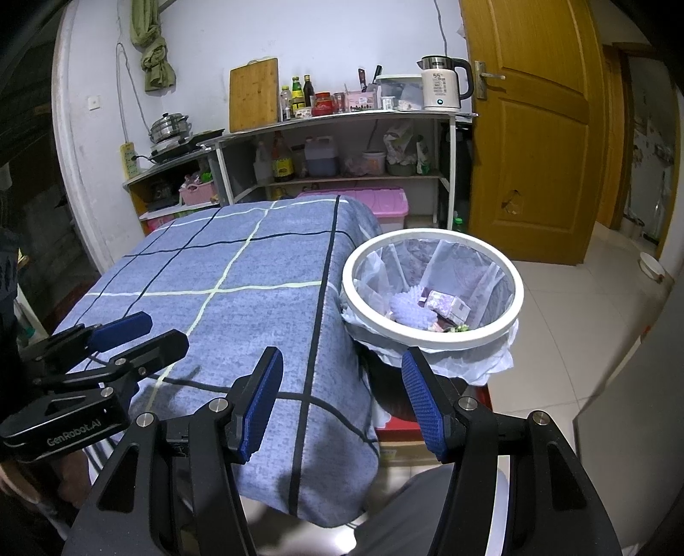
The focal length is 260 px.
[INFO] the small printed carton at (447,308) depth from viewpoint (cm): 36
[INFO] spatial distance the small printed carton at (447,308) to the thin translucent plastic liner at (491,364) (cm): 12
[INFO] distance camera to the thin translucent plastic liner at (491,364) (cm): 27
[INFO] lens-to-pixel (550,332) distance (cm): 80
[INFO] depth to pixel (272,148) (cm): 122
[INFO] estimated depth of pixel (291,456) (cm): 17
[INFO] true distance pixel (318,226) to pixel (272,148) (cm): 102
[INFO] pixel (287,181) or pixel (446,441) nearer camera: pixel (446,441)
